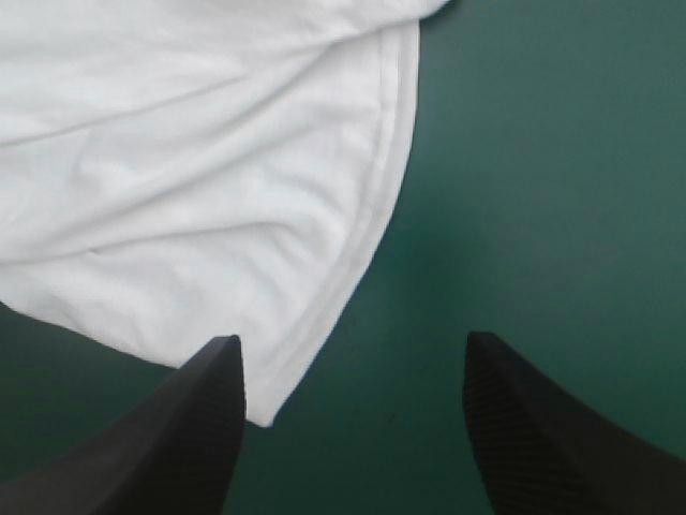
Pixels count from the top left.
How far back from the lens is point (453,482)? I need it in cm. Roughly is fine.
Roughly 28 centimeters.
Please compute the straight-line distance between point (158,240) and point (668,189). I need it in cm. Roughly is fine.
Roughly 26 centimeters.
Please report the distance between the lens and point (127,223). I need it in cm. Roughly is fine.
Roughly 28 centimeters.
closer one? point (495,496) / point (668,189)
Point (495,496).
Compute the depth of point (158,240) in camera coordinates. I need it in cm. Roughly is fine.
Roughly 28 centimeters.
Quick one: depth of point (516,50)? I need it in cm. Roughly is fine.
Roughly 26 centimeters.
